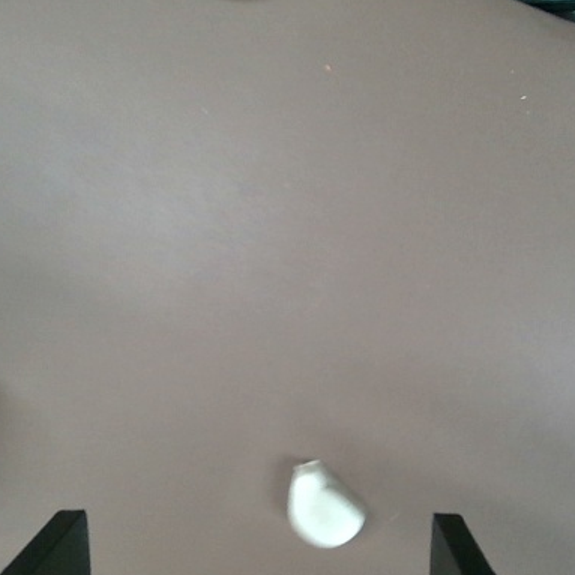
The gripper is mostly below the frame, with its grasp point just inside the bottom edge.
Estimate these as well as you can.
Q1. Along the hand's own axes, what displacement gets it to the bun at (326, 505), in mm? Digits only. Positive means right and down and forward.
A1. (33, 98, 274)

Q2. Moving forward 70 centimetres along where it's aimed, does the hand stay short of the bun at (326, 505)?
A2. no

